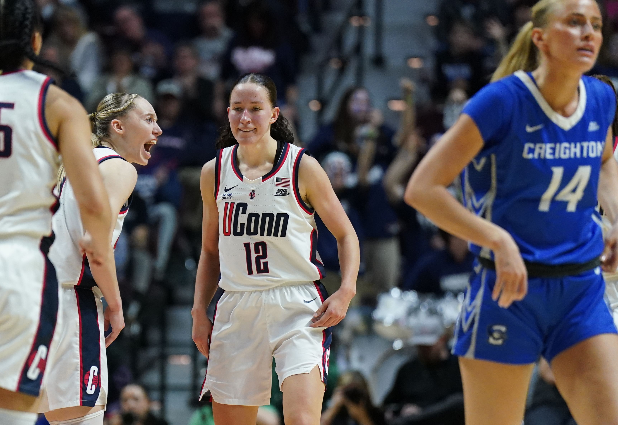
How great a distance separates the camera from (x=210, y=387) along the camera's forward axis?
911cm

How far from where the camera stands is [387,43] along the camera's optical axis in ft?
84.6

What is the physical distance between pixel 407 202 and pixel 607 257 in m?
0.91

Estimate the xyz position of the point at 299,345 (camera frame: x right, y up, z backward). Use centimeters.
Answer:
(-5, -66, -879)

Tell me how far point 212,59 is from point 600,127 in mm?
16741

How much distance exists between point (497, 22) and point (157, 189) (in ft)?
16.9

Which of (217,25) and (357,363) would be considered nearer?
(357,363)

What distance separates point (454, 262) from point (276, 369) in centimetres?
857

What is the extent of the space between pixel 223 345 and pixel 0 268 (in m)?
2.74

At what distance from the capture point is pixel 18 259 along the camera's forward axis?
6.55 m

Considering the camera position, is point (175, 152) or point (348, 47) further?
point (348, 47)

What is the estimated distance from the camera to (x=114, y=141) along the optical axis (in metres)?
9.42

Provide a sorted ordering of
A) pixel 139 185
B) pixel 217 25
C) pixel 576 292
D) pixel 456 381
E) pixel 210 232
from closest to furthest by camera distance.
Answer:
pixel 576 292 → pixel 210 232 → pixel 456 381 → pixel 139 185 → pixel 217 25

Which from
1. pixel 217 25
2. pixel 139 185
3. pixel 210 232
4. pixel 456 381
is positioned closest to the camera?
pixel 210 232

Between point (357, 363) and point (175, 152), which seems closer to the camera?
point (357, 363)

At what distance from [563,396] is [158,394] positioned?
1163 cm

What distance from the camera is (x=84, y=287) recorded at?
8.74 m

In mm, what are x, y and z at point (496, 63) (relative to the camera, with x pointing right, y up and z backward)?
(2302, 1836, -21789)

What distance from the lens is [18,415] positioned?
657cm

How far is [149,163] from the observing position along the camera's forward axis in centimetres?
2067

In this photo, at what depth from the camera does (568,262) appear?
725 centimetres

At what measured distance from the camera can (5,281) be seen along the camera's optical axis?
6.47 metres

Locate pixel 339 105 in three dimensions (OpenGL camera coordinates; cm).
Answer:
(35, 124, -2044)
